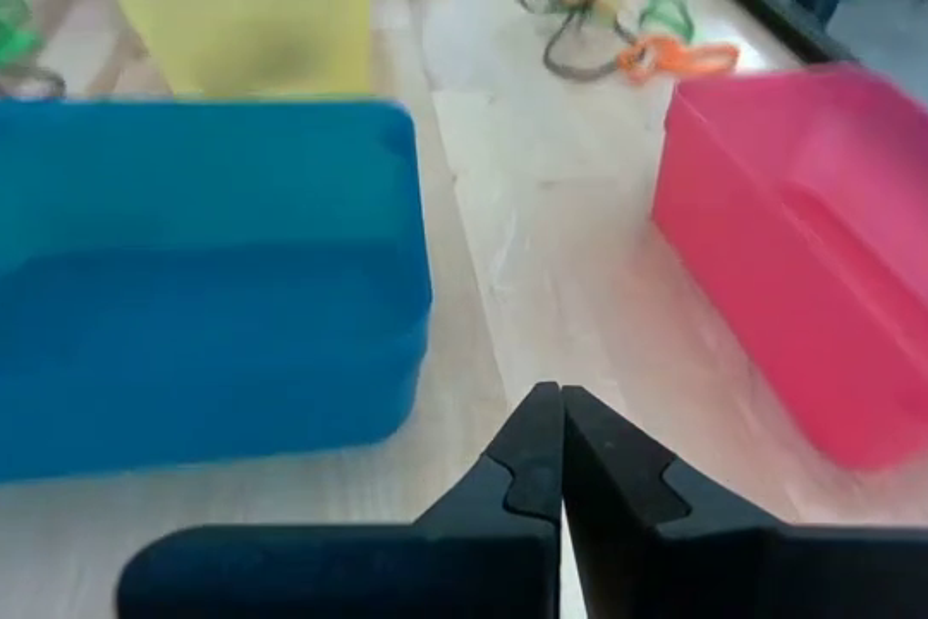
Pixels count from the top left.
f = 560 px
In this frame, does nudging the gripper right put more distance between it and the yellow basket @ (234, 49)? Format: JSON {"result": true}
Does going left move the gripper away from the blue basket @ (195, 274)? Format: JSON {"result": false}
